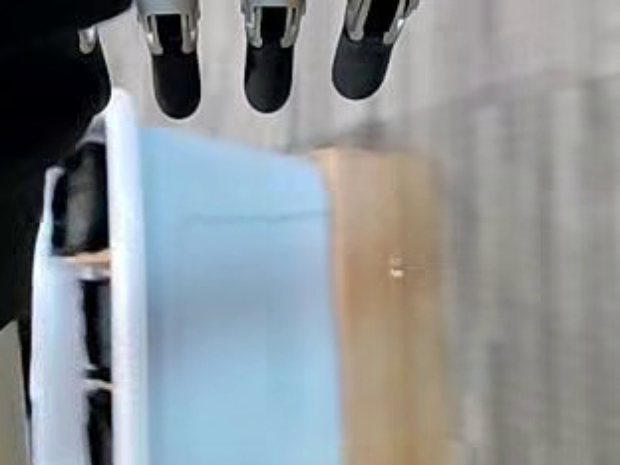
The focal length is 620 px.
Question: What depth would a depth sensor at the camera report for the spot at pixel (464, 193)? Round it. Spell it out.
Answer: sixty-seven centimetres

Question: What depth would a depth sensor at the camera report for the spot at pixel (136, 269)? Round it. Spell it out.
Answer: forty-nine centimetres

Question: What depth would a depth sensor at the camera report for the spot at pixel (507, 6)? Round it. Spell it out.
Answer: sixty-two centimetres

